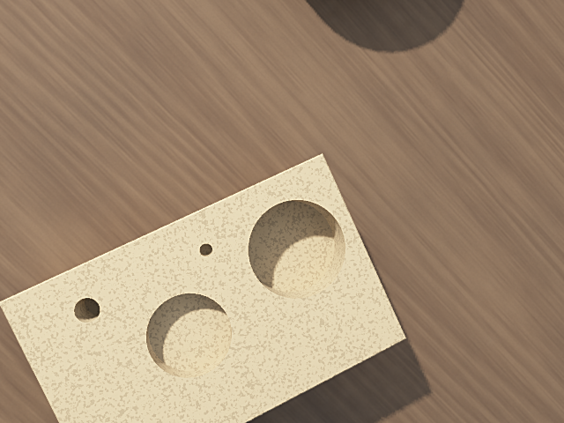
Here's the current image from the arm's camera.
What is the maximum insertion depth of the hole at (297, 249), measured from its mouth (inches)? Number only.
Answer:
0.7
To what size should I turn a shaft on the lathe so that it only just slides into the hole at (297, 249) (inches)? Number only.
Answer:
1.5
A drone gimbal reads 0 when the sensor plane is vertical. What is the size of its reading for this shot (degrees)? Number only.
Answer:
82
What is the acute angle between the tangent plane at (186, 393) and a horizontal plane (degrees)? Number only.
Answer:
0
